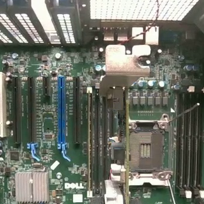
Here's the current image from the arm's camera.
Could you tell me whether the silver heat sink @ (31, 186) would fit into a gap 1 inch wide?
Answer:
No.
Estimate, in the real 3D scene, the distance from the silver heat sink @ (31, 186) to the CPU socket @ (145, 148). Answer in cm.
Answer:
16.5 centimetres.
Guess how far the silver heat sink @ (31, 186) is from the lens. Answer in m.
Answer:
0.315 metres.
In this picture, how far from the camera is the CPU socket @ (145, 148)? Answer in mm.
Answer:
324 millimetres.
